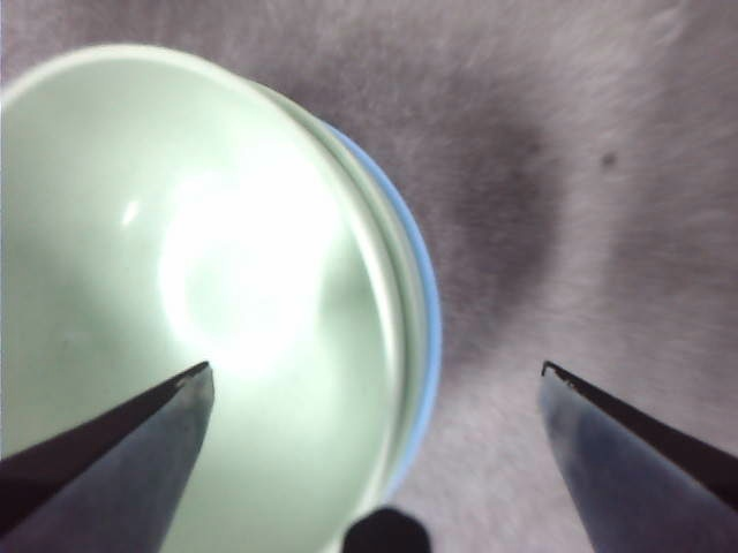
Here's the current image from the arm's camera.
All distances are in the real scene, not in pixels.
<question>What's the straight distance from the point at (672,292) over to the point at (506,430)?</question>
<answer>It's about 2.8 inches.</answer>
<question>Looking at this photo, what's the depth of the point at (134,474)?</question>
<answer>It's about 3.7 inches away.</answer>
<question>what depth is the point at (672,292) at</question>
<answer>6.5 inches.</answer>
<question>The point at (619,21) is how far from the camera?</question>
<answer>Roughly 6.7 inches.</answer>
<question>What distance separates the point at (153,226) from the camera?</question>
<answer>It's roughly 7.5 inches from the lens.</answer>
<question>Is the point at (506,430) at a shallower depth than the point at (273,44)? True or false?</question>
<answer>True</answer>
